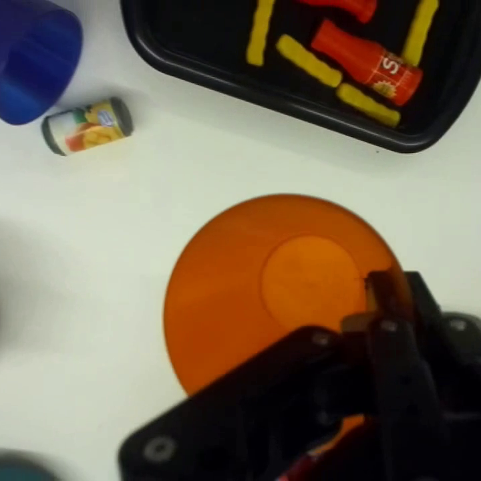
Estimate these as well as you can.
The true length of the small can, not its pixel size, is six centimetres.
Comparing the orange cup and the small can, the more distant object is the small can.
The small can is approximately three centimetres in width.
The vector from the orange cup near (x=220, y=293) to the small can near (x=88, y=125) has a length of twenty centimetres.
